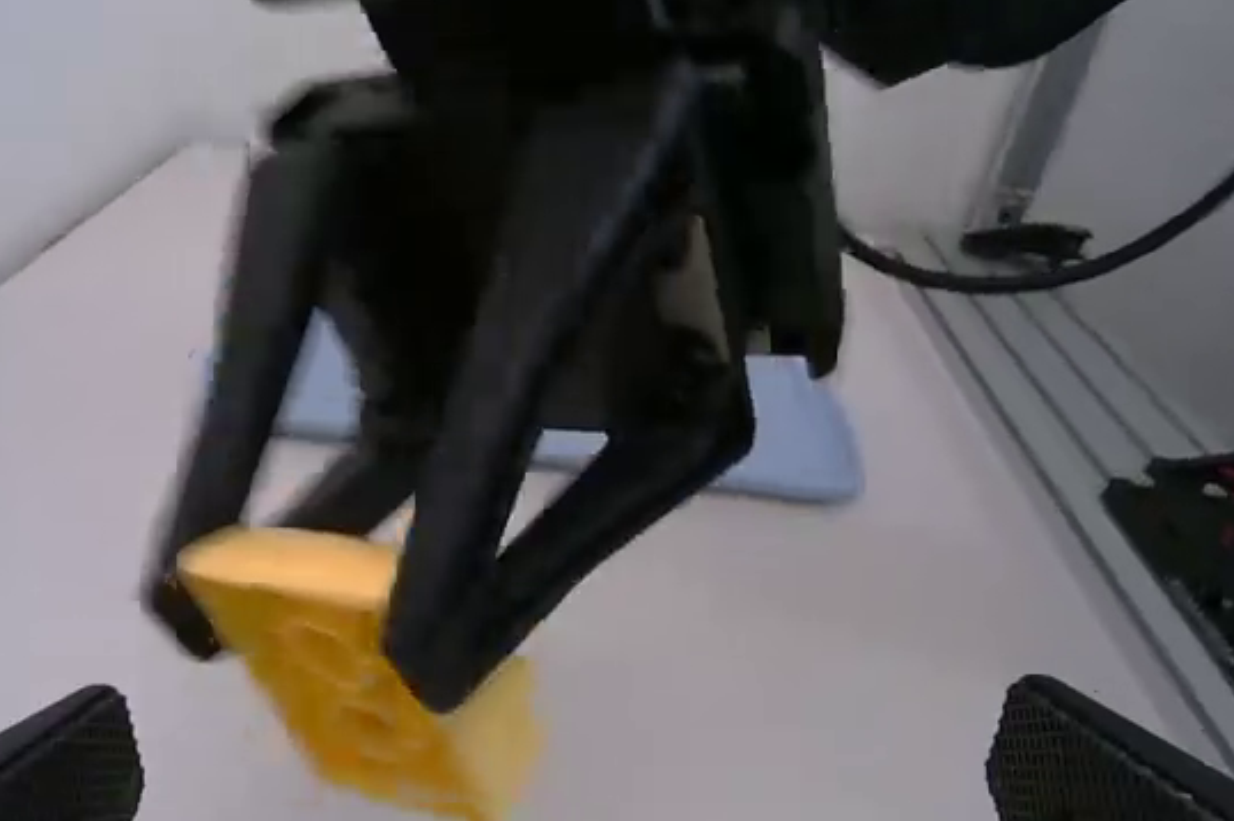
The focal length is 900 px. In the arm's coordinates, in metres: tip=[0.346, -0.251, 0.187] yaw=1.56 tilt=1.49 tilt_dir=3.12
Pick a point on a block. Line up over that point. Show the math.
Block: pixel (372, 686)
Going straight down, the gripper lands: below the picture
Gap right in the picture ≈ -0.023 m
Gap up in the picture ≈ 0.011 m
Picture right, in the arm's axes = (cos(yaw), sin(yaw)) = (cos(1.56), sin(1.56)) = (0.011, 1.000)
Picture up, in the arm's axes = (-sin(yaw), cos(yaw)) = (-1.000, 0.011)
Move = gap right * picture right + gap up * picture up = -0.023 * (0.011, 1.000) + 0.011 * (-1.000, 0.011) = (-0.011, -0.023) m
Goal = tip + move = (0.346, -0.251) + (-0.011, -0.023) = (0.335, -0.274) m
Distance to move = sqrt((-0.011)^2 + (-0.023)^2) = 0.025 m
Lined up before moving (within 0.02 m)? 0.025 >= 0.02, so no
